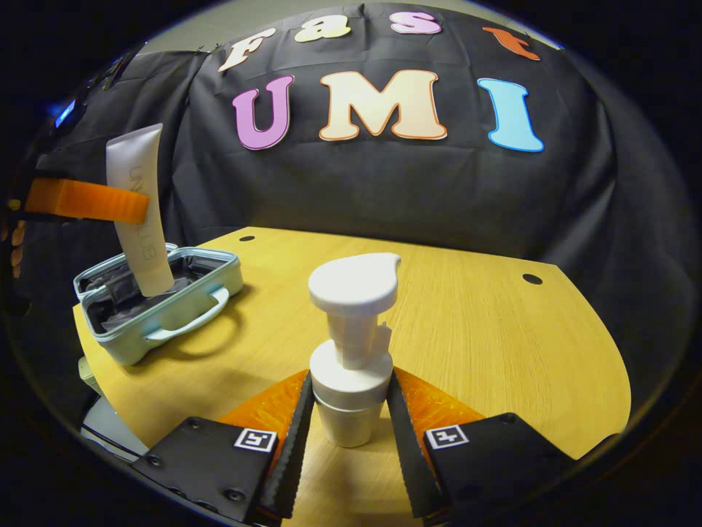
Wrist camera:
Question: At which pixel can you see the table, and how far away, in inches?
Answer: (x=466, y=329), 12 in

Question: Locate a white pump bottle and estimate the distance from the camera (inches).
Answer: (x=351, y=351), 4 in

Question: which is nearer, the point at (x=261, y=156) or the point at (x=187, y=218)
Answer: the point at (x=261, y=156)

Question: Find the open suitcase and give the pixel.
Answer: (x=163, y=304)

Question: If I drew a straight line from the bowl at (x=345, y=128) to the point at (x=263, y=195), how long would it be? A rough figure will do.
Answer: no bowl in this image

